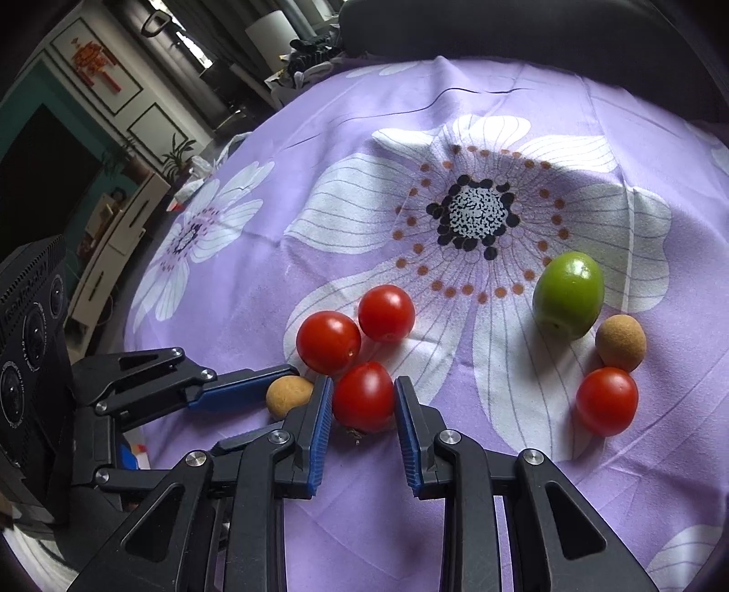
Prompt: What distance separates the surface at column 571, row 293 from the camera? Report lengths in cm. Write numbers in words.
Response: nine centimetres

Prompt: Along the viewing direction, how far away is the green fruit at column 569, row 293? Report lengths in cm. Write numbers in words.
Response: nine centimetres

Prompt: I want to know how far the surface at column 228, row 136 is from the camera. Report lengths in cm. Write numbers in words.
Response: one hundred seventy-one centimetres

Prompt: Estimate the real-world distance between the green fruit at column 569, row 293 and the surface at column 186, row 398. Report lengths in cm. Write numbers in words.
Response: eighteen centimetres

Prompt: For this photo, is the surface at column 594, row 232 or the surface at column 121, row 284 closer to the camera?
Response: the surface at column 594, row 232

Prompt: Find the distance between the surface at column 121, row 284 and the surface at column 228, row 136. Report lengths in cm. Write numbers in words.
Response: one hundred thirty-eight centimetres

